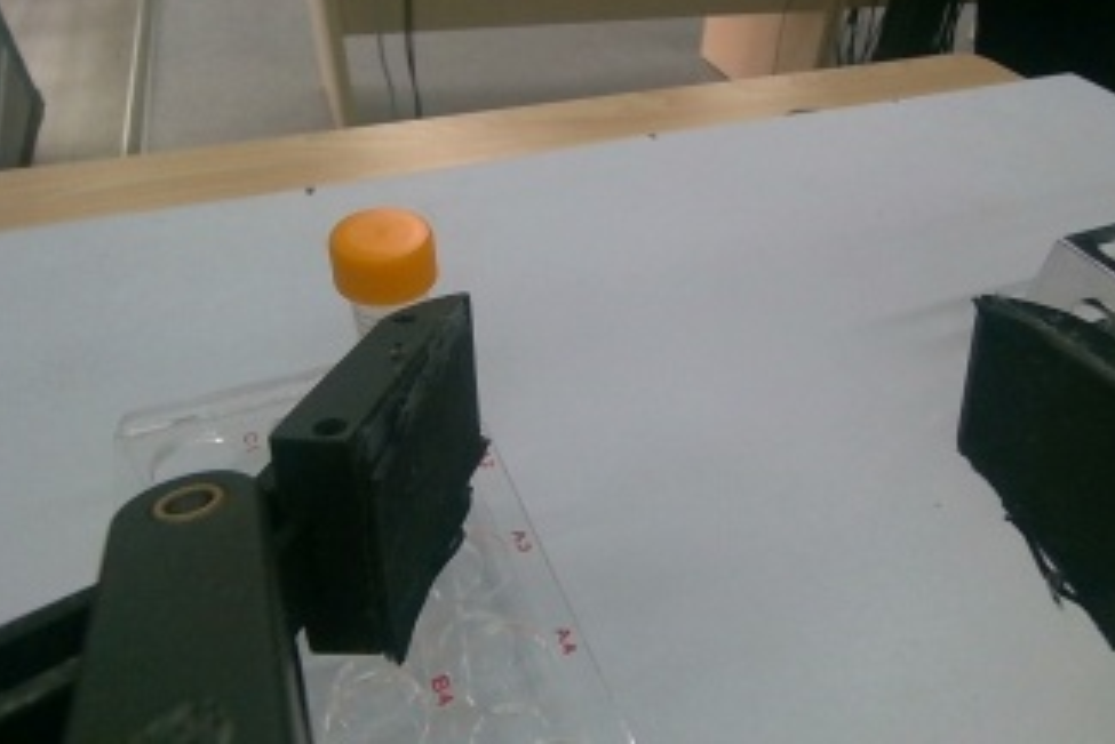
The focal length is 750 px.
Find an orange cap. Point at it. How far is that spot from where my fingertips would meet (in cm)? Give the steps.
Where the fingertips would meet: at (710, 345), depth ≈ 11.2 cm
Orange cap: at (385, 255), depth ≈ 14.7 cm
Forward = object depth - fingertip depth = 14.7 - 11.2 = 3.5 cm
Right of the fingertips ≈ -6.1 cm
Down from the fingertips ≈ -1.7 cm
Straight-line distance = sqrt(forward^2 + right^2 + down^2) = sqrt(3.5^2 + (-6.1)^2 + (-1.7)^2) = 7.2 cm
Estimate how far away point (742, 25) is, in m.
2.053
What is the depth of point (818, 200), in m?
0.420
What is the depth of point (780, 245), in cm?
38.3
